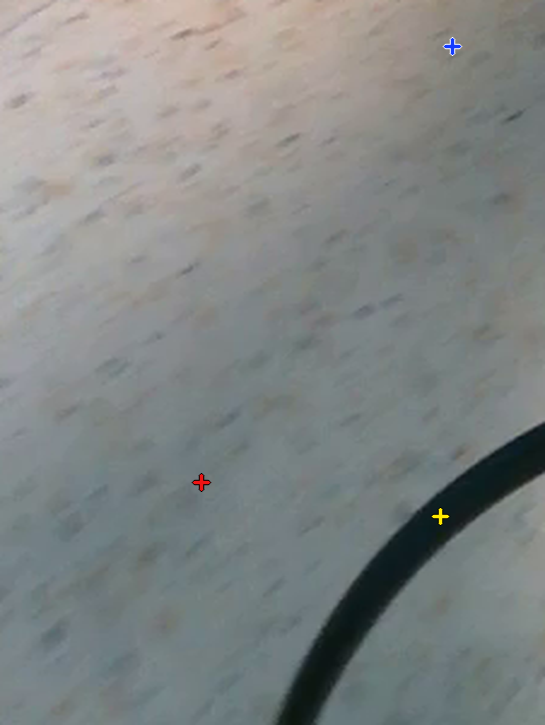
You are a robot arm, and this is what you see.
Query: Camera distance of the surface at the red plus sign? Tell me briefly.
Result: Depth: 0.142 m.
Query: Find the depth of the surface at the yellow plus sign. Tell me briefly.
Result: 0.064 m or so.
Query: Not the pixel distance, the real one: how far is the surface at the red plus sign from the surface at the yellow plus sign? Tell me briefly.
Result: About 0.082 m, straight-line.
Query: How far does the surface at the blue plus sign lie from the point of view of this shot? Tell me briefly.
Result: Roughly 0.189 m from the viewpoint.
